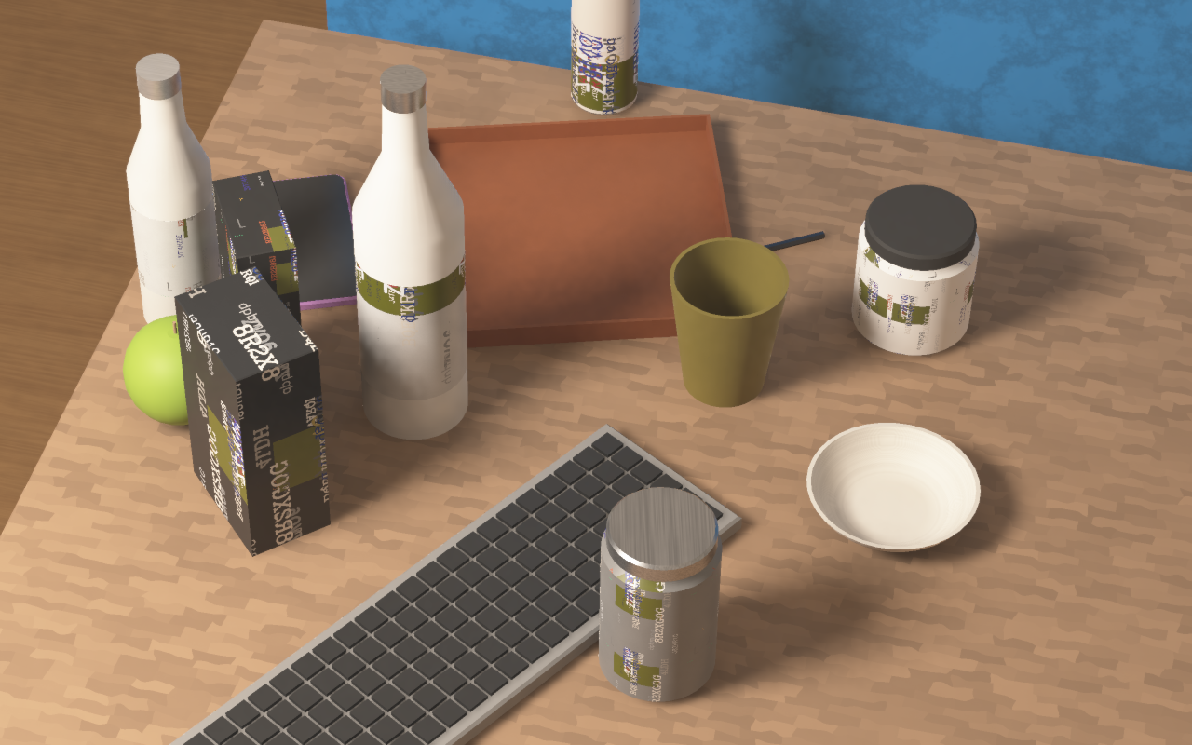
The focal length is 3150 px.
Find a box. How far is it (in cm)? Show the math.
Position in the image: (254, 410)
Opposite edges: (240, 272), (271, 548)
Apparent size = √((271 − 240)² + (548 − 272)²) = 278 px
Actual size ≈ 19.6 cm
Distance from the camera = focal length × actual size ÷ apparent size = 3150 × 19.6 ÷ 278 = 222.1 cm
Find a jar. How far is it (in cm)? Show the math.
Position in the image: (915, 270)
Opposite edges: (903, 354), (926, 185)
Apparent size = √((926 − 903)² + (354 − 185)²) = 171 px
Actual size ≈ 12.4 cm
Distance from the camera = focal length × actual size ÷ apparent size = 3150 × 12.4 ÷ 171 = 228.4 cm
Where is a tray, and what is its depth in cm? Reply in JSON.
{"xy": [579, 223], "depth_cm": 241.1}
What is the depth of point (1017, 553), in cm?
218.0
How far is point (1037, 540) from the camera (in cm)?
218.9
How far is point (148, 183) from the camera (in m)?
2.223
